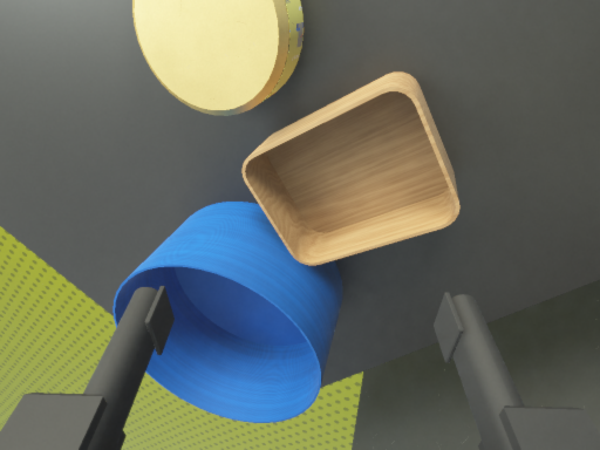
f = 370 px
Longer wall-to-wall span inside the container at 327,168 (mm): 100
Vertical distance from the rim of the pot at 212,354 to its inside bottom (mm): 73
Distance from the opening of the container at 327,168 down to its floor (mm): 36
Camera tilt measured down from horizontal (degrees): 54
